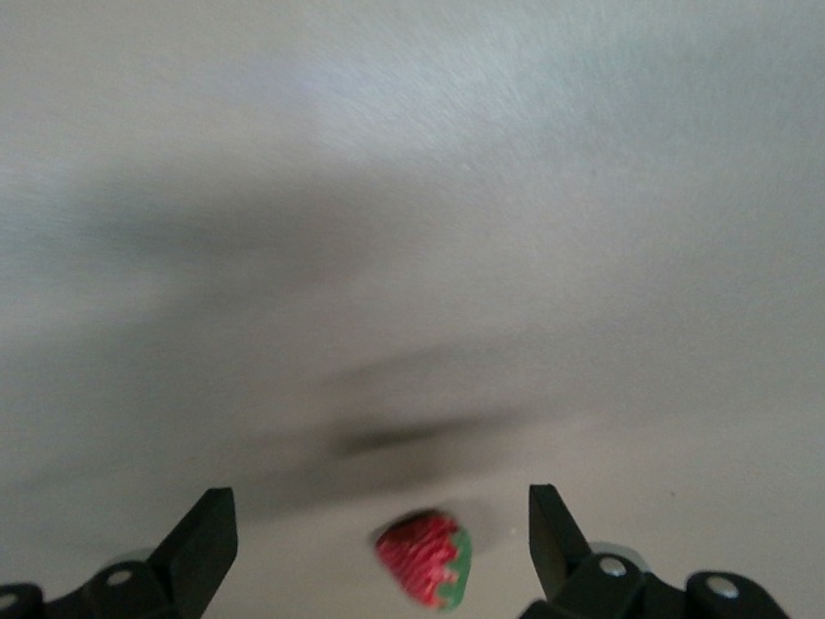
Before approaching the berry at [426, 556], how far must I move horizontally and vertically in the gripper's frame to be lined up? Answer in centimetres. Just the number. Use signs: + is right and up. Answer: (+1.5, -3.2)
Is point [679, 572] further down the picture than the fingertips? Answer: yes
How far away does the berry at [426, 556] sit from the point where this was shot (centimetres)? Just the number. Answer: 18.2
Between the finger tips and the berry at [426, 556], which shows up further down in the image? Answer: the berry at [426, 556]
